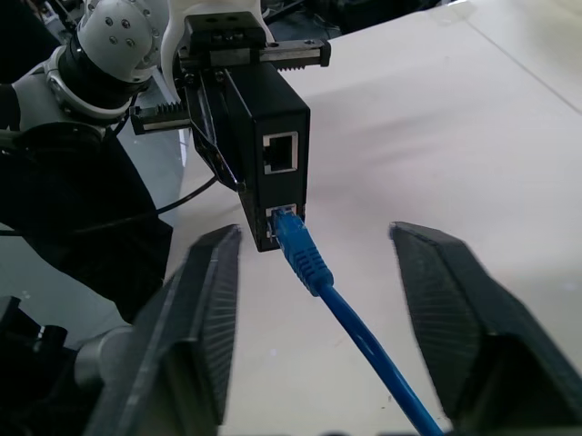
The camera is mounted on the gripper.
Of pixel (215, 415) and pixel (224, 61), is the latter farther from the camera? Write 1 for yes and 0 for no. 1
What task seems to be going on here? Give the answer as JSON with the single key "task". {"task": "plugging a network cable into or unplugging it from a black device held by a robot gripper"}
Compared with the box at (270, 150), is pixel (358, 324) closer to the camera? Write 1 for yes and 0 for no. 1
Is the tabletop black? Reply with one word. No
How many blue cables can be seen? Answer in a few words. One blue cable
